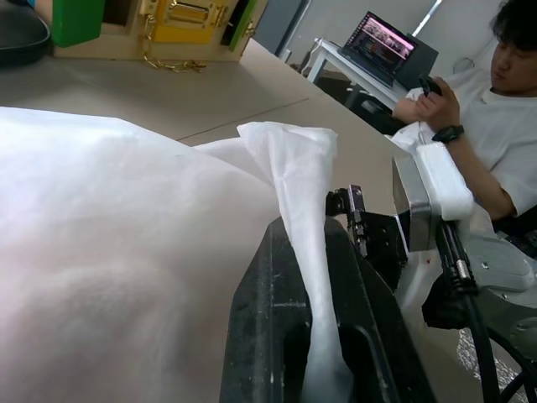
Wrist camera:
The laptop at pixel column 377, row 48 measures 0.2 meters across.
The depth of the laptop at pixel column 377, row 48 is 1.3 meters.
